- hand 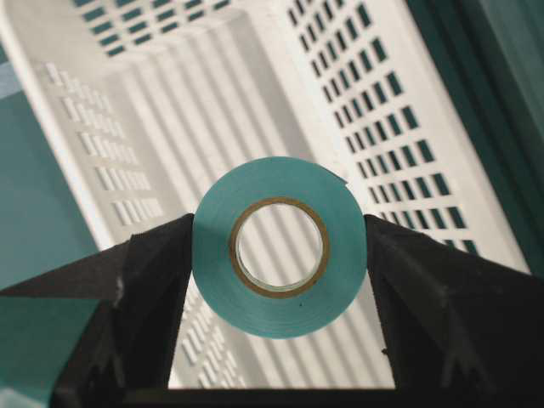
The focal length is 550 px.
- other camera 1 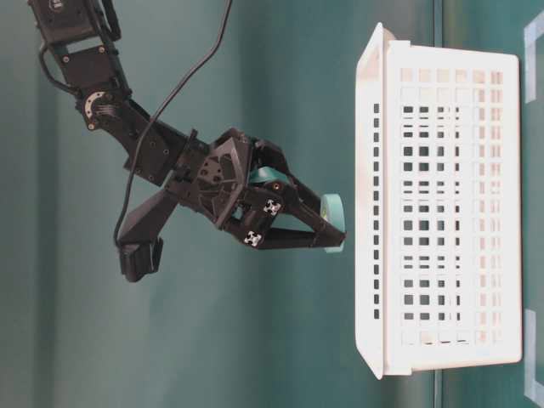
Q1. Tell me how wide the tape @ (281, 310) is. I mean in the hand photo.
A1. Around 1.8 inches

